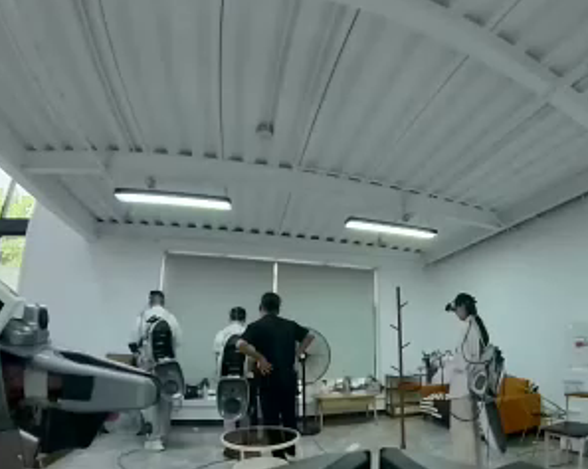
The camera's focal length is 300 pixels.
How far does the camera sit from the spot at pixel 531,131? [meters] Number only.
1.97
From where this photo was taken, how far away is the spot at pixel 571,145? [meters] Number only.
1.95
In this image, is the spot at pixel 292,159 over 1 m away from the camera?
yes
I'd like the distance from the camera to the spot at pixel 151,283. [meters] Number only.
4.37
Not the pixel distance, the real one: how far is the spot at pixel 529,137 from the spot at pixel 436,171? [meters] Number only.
0.93
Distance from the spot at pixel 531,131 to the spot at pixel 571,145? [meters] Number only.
0.47
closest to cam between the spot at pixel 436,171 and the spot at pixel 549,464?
spot at pixel 549,464
